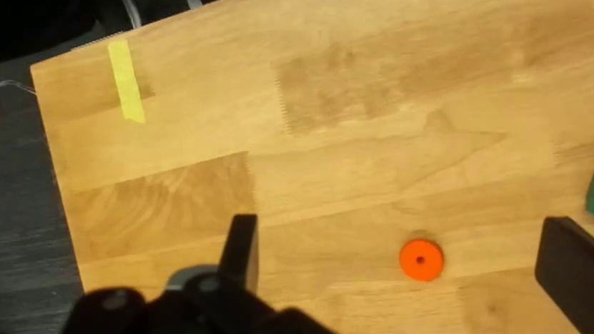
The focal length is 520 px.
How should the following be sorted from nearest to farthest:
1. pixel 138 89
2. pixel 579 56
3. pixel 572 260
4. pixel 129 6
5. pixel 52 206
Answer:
pixel 572 260
pixel 579 56
pixel 138 89
pixel 129 6
pixel 52 206

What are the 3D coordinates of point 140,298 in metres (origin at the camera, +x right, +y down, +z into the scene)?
(-0.033, 0.027, 0.109)

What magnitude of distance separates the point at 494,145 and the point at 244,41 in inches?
9.78

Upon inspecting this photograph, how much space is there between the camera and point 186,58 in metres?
0.53

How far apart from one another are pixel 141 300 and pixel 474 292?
1.319 feet

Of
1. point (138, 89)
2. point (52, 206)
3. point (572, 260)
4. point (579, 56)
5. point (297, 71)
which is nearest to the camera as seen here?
point (572, 260)

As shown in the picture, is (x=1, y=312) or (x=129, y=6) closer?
(x=129, y=6)

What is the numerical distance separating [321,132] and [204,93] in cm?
12.6

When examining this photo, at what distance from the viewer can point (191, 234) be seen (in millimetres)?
537

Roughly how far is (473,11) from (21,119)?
1.46 metres

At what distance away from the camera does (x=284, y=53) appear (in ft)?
1.62

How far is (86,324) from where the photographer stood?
0.10m

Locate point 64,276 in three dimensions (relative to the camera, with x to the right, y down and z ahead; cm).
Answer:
(-67.6, 31.9, 152.7)

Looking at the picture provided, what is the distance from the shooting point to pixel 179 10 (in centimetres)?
134.1

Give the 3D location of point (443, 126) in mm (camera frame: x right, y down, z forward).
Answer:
(127, -35, 455)

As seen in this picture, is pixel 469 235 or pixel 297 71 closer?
pixel 469 235

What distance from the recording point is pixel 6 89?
1551 mm

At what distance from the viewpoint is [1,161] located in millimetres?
1574

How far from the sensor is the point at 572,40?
0.42m

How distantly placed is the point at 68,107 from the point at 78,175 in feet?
0.24

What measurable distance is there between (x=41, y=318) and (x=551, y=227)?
1695 millimetres

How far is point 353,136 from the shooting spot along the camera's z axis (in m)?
0.48
